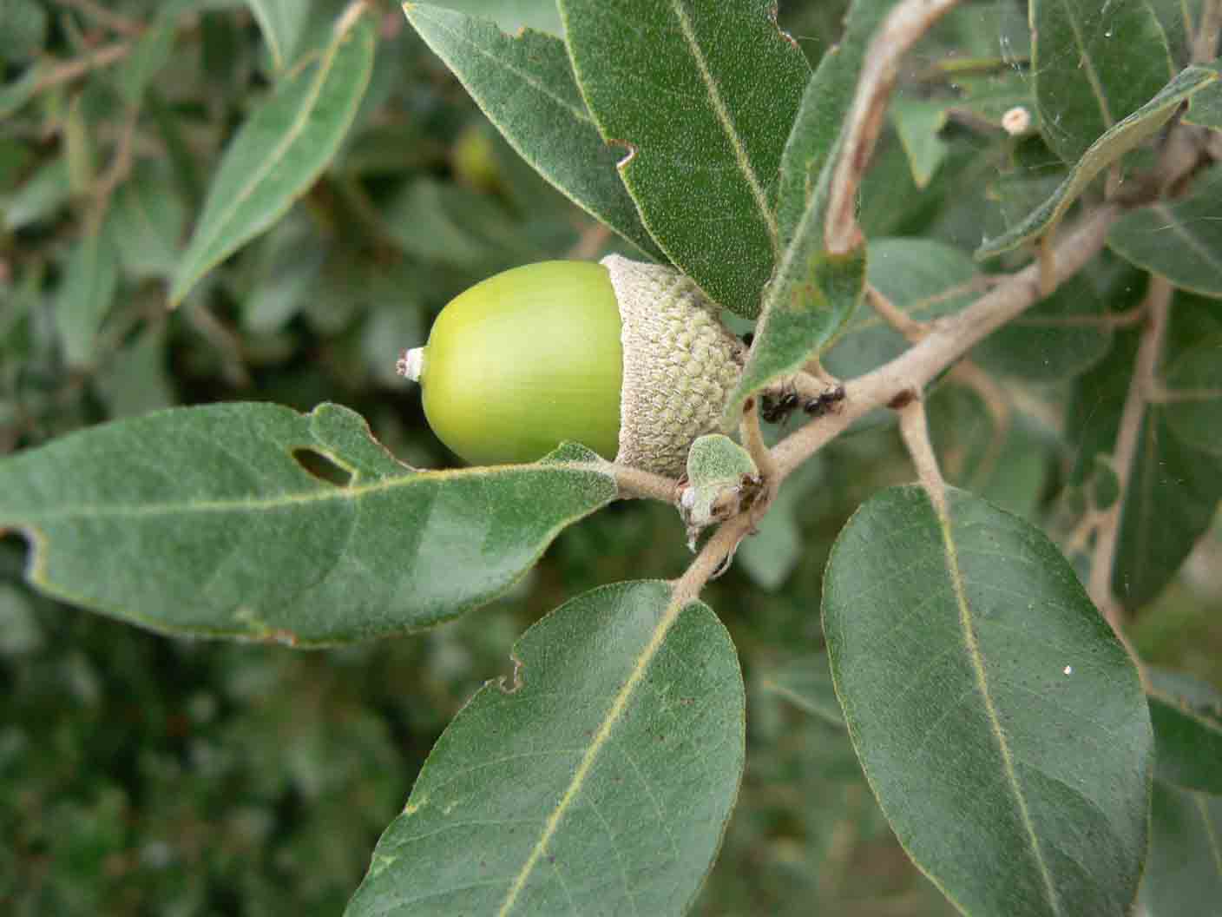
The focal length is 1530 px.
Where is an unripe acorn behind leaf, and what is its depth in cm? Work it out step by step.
Location: (577, 365)
Edges: (401, 372), (740, 359)
Span in the image = sqrt((740 - 401)^2 + (372 - 359)^2) = 339 px
True span: about 2.5 cm
Depth = focal length * true span / span in the image = 1530 * 2.5 / 339 = 11.3 cm
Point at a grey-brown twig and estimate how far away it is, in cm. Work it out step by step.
Location: (1128, 449)
Edges: (1113, 630), (1162, 278)
Span in the image = sqrt((1162 - 1113)^2 + (630 - 278)^2) = 355 px
True span: about 3.3 cm
Depth = focal length * true span / span in the image = 1530 * 3.3 / 355 = 14.2 cm
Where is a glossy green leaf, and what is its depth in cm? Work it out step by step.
Location: (280, 152)
Edges: (170, 301), (373, 24)
Span in the image = sqrt((373 - 170)^2 + (301 - 24)^2) = 343 px
True span: about 3.3 cm
Depth = focal length * true span / span in the image = 1530 * 3.3 / 343 = 14.7 cm
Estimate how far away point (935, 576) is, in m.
0.112
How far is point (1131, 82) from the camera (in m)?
0.117
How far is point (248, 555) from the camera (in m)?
0.096
